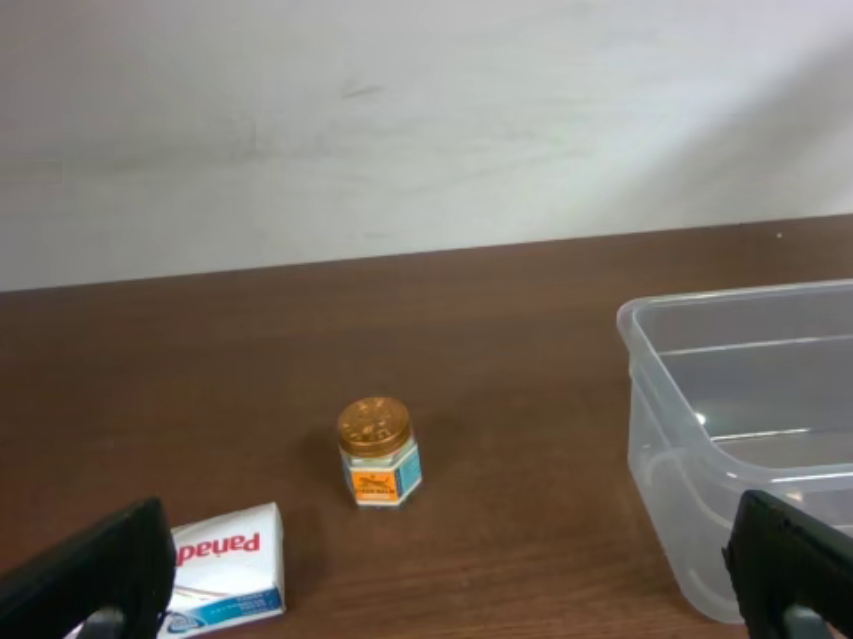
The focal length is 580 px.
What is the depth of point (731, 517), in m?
0.206
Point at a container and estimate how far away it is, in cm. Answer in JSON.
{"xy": [829, 393], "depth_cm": 32.6}
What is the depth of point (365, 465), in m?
0.296
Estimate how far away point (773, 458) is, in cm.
32.4
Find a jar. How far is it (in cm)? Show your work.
Location: (377, 441)
Opposite edges: (368, 398), (390, 506)
Apparent size = √((390 − 368)² + (506 − 398)²) = 110 px
Actual size ≈ 5.9 cm
Depth = focal length × actual size ÷ apparent size = 580 × 5.9 ÷ 110 = 31.1 cm
